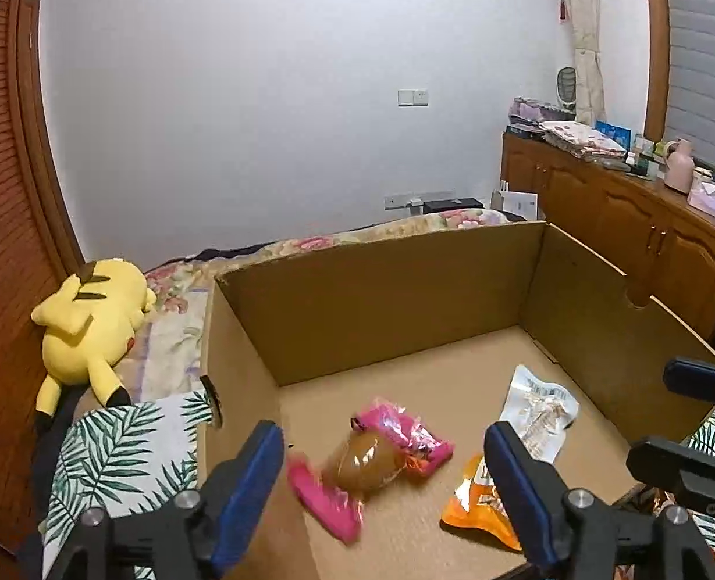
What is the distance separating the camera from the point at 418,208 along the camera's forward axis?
2051 millimetres

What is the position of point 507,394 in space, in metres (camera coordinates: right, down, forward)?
(0.129, 0.088, 0.278)

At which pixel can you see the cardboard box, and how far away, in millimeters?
[389,296], 304 millimeters

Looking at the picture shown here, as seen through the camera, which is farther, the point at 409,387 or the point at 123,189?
the point at 123,189

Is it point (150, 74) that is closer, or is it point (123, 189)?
point (150, 74)

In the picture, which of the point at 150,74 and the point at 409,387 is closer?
the point at 409,387

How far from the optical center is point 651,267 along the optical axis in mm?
1069

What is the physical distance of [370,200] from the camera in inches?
78.03

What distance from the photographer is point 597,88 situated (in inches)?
53.62

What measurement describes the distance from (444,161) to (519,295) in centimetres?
180.0

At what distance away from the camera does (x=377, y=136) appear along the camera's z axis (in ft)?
5.855

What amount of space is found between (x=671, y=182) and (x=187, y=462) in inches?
70.24

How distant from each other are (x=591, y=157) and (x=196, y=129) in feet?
6.059

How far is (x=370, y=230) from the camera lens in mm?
1212

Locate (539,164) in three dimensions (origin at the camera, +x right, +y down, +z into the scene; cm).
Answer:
(95.2, -70.2, 165.8)

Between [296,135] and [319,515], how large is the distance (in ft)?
5.788

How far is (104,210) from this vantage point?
154.6cm

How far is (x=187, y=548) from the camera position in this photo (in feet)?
0.166
